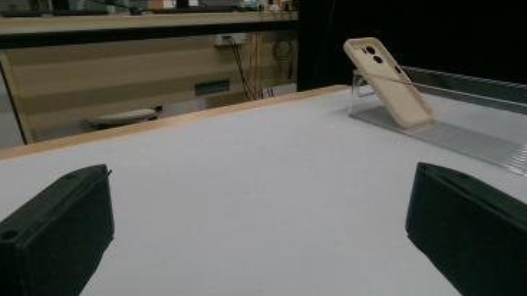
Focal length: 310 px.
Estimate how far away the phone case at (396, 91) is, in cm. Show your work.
Physical size ~ 17.1 cm
Endpoints: (358, 39), (420, 124)
Size in the image = sqrt((420 - 358)**2 + (124 - 39)**2) = 105 px
Depth = focal length * physical size / size in the image = 310 * 17.1 / 105 = 50.5 cm
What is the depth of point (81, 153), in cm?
39.6
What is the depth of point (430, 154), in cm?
38.1
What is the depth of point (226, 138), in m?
0.433
